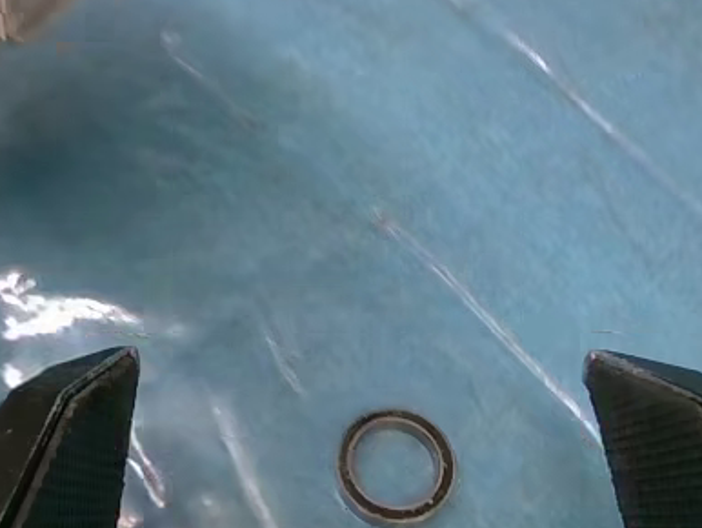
true distance the point at (324, 346) to the point at (150, 146): 6.0 centimeters.
true distance the point at (553, 485) to the point at (284, 461): 4.5 centimeters.
true distance the point at (171, 481) to the point at (182, 212): 5.6 centimeters.
camera depth of the point at (553, 485): 12.0 centimeters.
the point at (150, 146) distance from lens: 15.3 centimeters.
estimated depth of the point at (182, 212): 14.4 centimeters.
camera-to-point at (284, 461) distance: 11.7 centimeters.
